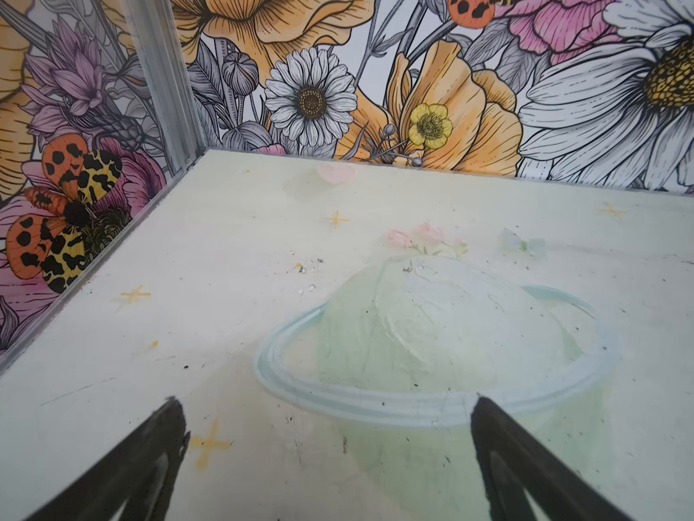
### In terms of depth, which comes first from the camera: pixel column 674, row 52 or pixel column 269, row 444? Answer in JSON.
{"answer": "pixel column 269, row 444"}

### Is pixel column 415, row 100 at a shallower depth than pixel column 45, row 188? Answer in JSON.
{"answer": false}

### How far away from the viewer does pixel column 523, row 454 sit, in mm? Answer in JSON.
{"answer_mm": 75}

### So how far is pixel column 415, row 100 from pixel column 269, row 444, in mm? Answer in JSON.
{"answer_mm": 393}

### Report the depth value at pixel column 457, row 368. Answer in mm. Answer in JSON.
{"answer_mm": 209}

